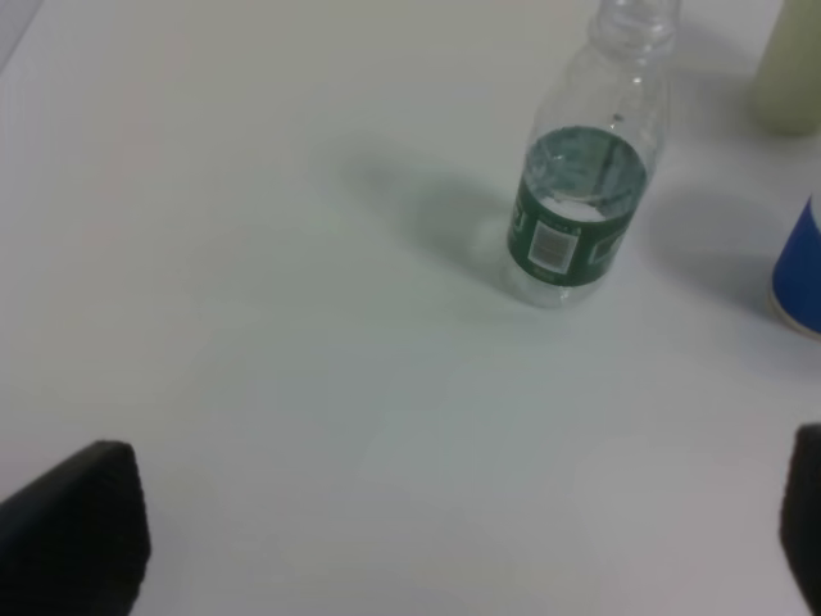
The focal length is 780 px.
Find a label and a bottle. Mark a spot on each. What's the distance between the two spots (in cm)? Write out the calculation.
Label: at (583, 167), depth ≈ 33.7 cm
Bottle: at (599, 131), depth ≈ 33.0 cm
Difference across the image ≈ 1.5 cm
Depth difference = 33.7 − 33.0 = 0.7 cm
Straight-line distance = √(difference across the image² + depth difference²) = √(1.5² + 0.7²) = 1.7 cm
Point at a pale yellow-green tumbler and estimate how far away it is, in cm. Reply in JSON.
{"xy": [788, 82], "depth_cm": 47.6}
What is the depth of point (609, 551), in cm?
33.1
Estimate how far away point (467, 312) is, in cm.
40.9
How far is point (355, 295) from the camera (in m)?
0.412
